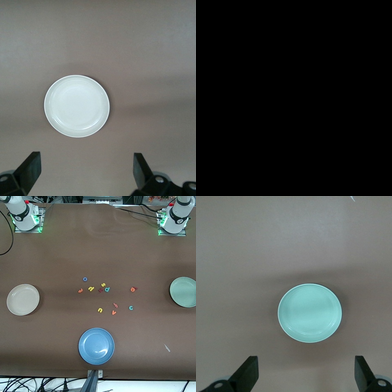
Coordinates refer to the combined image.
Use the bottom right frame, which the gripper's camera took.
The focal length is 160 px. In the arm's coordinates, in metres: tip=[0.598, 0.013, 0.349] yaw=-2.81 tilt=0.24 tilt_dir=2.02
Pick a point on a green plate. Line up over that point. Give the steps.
Green plate: at (309, 313)
Going straight down, the gripper lands at: (310, 280)
Error right in the picture ≈ -0.005 m
Error up in the picture ≈ -0.103 m
Picture right, in the arm's axes = (cos(yaw), sin(yaw)) = (cos(-2.81), sin(-2.81)) = (-0.946, -0.326)
Picture up, in the arm's axes = (-sin(yaw), cos(yaw)) = (0.326, -0.946)
Move = error right × picture right + error up × picture up = -0.005 × (-0.946, -0.326) + (-0.103) × (0.326, -0.946) = (-0.029, 0.099) m
Goal = tip + move = (0.598, 0.013) + (-0.029, 0.099) = (0.569, 0.112) m
Length of the move = √((-0.029)² + 0.099²) = 0.103 m
Lined up already (within 0.02 m)? 0.103 ≥ 0.02, so no
